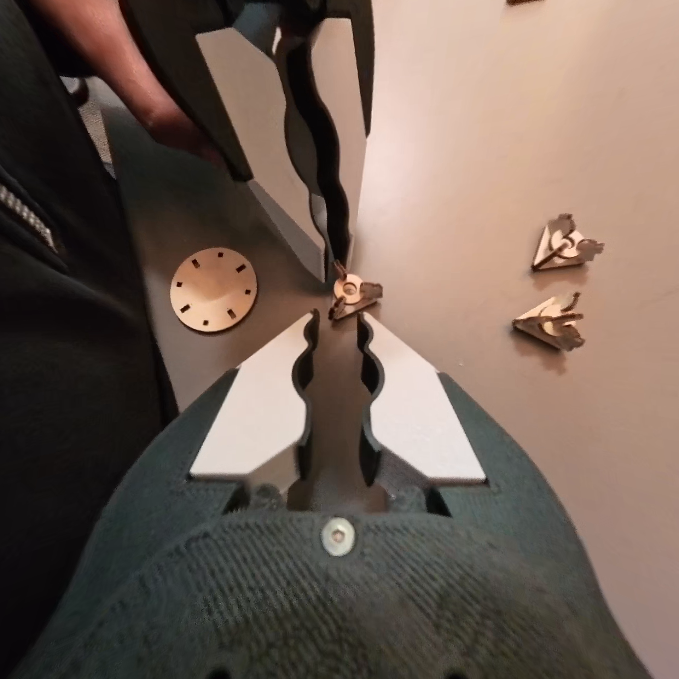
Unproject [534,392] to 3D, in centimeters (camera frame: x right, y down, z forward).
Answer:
(10.6, 2.9, 15.5)

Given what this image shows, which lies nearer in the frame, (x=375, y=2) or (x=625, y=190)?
(x=625, y=190)

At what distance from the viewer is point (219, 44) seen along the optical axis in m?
0.091

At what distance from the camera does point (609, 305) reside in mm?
161

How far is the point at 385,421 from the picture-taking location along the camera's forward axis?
7.6 centimetres

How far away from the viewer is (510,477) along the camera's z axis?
63 millimetres

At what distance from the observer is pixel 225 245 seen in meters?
0.181

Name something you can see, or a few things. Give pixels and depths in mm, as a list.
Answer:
- black zipped jacket [55, 294]: 114 mm

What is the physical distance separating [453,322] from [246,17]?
16.0cm

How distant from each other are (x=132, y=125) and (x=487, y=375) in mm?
288

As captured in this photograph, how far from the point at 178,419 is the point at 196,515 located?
0.028m

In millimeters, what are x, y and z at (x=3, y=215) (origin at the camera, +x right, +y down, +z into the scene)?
(-119, -44, 101)

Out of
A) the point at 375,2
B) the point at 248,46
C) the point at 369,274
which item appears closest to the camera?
the point at 248,46

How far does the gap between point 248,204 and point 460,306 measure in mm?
148

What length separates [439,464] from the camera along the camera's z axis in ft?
0.216

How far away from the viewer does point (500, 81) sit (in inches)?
7.51

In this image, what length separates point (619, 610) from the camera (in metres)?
0.135

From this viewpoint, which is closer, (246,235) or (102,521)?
(102,521)
